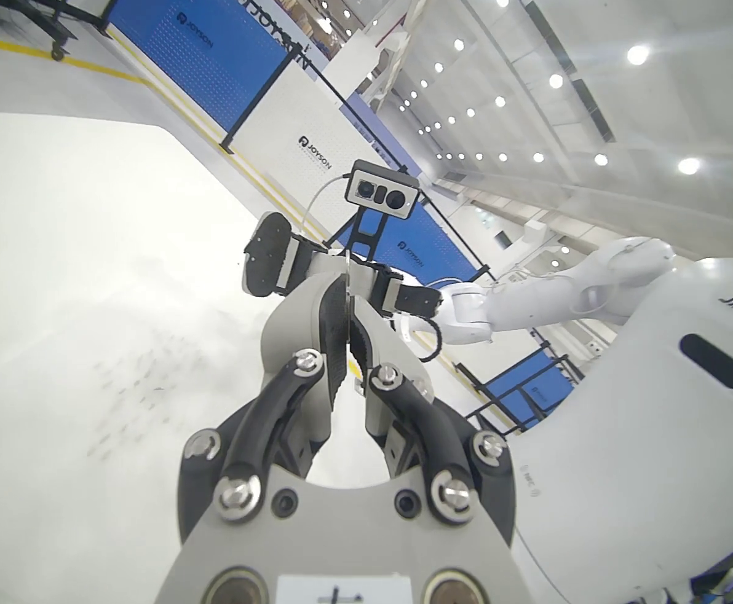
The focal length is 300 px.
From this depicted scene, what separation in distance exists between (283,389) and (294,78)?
3540mm

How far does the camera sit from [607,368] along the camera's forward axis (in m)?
0.372

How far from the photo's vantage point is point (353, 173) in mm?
262

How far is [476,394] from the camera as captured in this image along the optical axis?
441.6 cm

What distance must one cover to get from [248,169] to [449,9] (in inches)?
161.37

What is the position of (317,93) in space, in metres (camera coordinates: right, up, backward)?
(-0.482, 2.065, -2.825)

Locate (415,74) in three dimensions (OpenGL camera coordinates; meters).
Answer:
(1.011, 4.687, -5.928)

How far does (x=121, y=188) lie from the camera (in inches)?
15.01

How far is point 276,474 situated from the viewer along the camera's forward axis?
0.065m

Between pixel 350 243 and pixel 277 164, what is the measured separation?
327.1 centimetres

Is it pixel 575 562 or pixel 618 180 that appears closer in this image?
pixel 575 562

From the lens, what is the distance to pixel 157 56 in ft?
8.593

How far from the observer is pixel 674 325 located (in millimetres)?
324

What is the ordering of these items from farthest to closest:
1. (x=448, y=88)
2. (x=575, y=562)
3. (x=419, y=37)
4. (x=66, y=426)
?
(x=448, y=88)
(x=419, y=37)
(x=575, y=562)
(x=66, y=426)

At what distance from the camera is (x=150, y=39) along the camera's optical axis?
2543 millimetres

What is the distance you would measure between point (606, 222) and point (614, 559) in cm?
617.2

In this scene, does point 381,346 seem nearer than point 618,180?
Yes
